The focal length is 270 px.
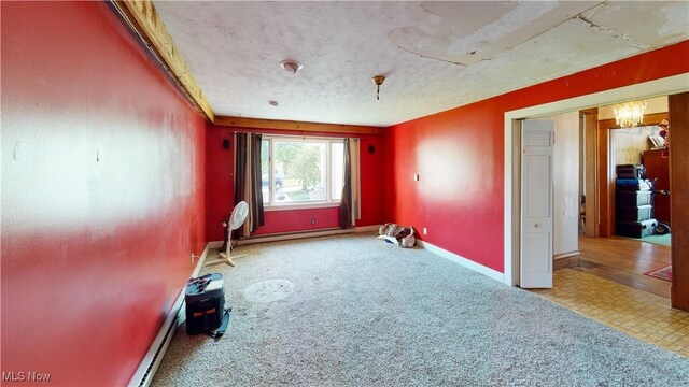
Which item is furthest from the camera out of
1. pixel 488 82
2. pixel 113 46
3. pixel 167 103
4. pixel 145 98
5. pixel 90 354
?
pixel 488 82

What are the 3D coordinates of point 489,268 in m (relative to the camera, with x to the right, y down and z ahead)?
(1.95, 1.01, 3.67)

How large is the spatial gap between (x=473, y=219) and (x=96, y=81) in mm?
4135

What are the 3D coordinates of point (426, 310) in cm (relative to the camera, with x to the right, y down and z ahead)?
(83, 118, 275)

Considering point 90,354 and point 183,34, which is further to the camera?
point 183,34

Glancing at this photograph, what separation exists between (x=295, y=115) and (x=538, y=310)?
169 inches

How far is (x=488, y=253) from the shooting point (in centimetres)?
369

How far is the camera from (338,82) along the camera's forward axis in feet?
9.81

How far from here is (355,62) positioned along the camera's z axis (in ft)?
8.06

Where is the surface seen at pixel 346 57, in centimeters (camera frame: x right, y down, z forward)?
(1, -118, 235)

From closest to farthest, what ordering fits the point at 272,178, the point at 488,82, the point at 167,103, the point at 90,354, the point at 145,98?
the point at 90,354, the point at 145,98, the point at 167,103, the point at 488,82, the point at 272,178

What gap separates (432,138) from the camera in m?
4.75

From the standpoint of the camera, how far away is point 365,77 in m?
2.84

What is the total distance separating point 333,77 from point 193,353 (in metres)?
2.77

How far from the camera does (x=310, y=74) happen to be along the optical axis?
276cm

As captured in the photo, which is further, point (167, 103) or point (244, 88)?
point (244, 88)

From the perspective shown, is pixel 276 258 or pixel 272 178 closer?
pixel 276 258

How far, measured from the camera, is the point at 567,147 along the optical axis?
157 inches

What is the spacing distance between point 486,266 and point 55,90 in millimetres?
4274

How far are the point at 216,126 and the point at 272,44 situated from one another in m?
3.36

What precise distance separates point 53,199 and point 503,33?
2666 mm

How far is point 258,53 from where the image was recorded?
2275 mm

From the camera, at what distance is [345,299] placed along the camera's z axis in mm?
2986
